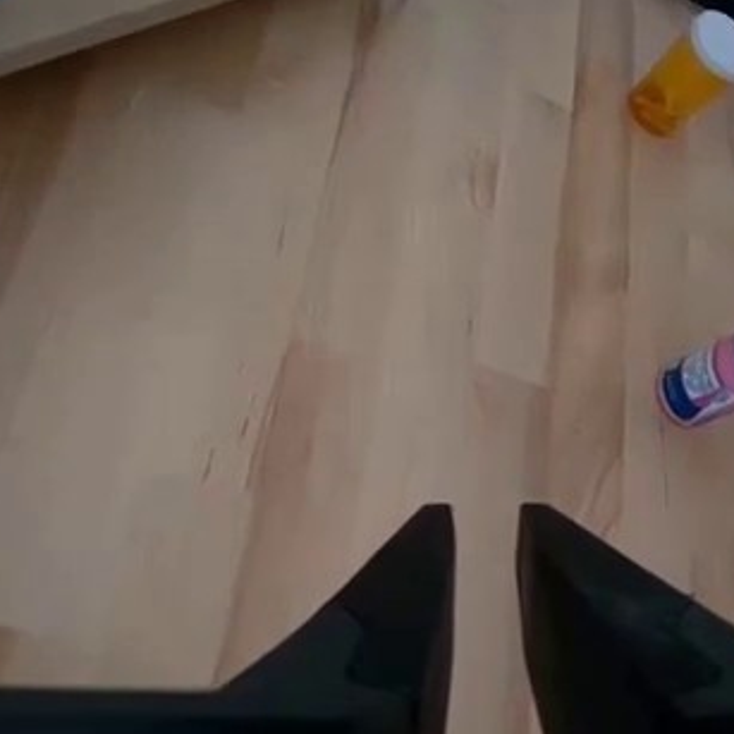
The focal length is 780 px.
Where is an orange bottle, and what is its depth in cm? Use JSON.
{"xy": [704, 63], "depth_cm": 45.2}
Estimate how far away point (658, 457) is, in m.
0.42
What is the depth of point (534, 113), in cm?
45.8
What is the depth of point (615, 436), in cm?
41.0
